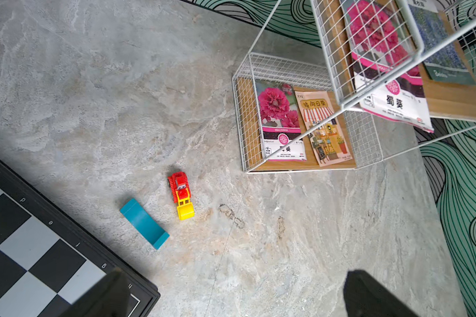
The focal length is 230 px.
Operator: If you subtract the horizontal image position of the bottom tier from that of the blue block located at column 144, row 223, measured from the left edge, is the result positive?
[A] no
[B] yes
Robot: [A] no
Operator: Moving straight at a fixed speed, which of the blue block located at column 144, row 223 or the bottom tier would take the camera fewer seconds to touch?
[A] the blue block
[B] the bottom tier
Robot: [A] the blue block
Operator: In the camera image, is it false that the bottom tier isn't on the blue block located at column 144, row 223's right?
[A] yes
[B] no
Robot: [A] yes
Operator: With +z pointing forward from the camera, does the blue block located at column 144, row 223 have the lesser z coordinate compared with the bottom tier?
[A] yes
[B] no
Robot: [A] yes
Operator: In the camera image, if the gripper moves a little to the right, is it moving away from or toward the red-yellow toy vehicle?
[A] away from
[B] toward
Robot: [A] away from
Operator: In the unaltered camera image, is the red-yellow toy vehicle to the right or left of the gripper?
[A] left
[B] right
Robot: [A] left
